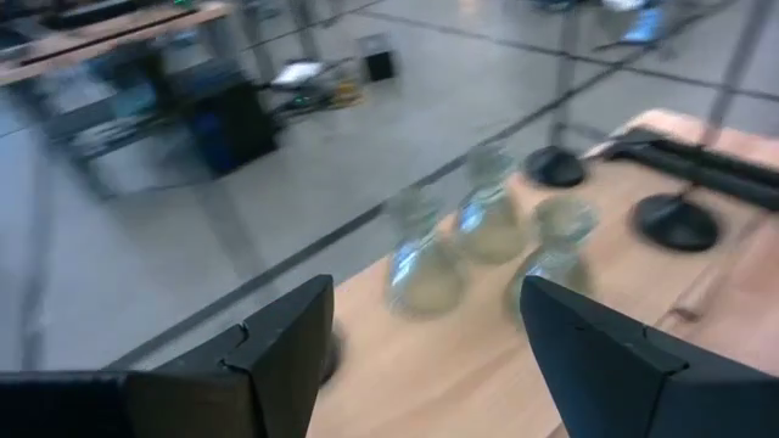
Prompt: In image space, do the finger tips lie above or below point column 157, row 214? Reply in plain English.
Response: The finger tips appear below point column 157, row 214 in the picture.

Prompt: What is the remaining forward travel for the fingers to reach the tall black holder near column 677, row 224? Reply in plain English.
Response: The tall black holder near column 677, row 224 lies ahead of the gripper tips, along the gripper axis, by 0.210m.

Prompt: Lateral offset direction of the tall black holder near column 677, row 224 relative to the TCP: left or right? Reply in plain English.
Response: Measured against the claw, the tall black holder near column 677, row 224 lies right.

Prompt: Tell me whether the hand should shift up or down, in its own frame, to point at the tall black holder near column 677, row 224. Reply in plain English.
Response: In the gripper's frame, pointing straight at the tall black holder near column 677, row 224 requires the gripper to move down.

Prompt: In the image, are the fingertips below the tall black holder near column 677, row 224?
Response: Yes.

